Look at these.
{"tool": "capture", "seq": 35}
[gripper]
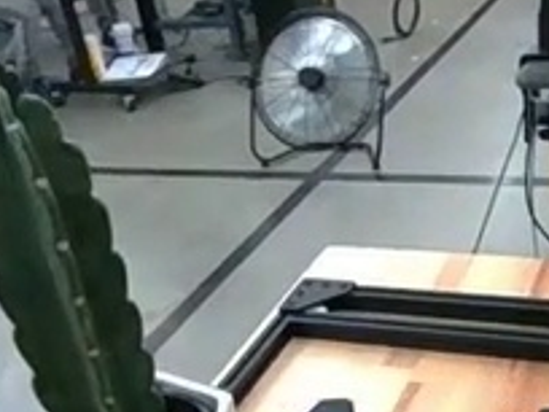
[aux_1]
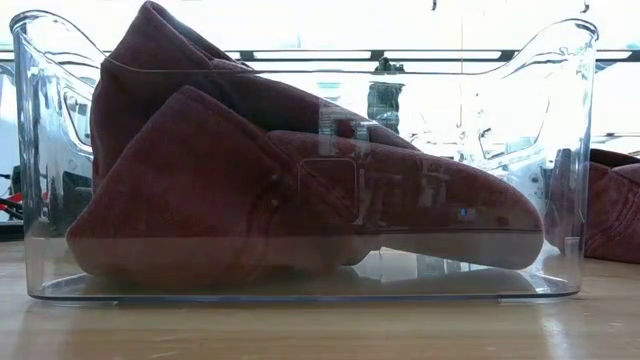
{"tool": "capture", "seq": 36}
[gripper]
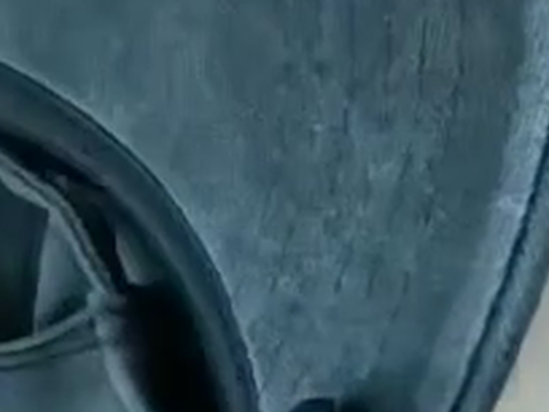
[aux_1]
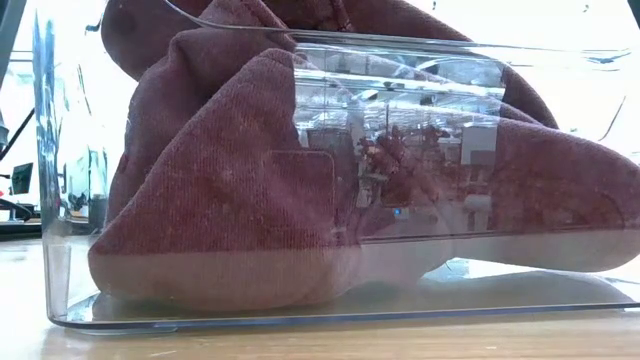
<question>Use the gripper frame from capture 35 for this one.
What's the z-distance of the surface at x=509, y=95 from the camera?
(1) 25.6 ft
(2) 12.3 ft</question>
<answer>2</answer>
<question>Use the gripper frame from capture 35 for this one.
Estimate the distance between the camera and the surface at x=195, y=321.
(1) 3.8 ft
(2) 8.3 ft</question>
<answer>2</answer>
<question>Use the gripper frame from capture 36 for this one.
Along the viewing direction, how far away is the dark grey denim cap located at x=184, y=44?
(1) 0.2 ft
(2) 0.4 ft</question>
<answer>2</answer>
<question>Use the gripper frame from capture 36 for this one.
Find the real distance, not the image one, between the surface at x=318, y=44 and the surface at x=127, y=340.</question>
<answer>0.2 ft</answer>
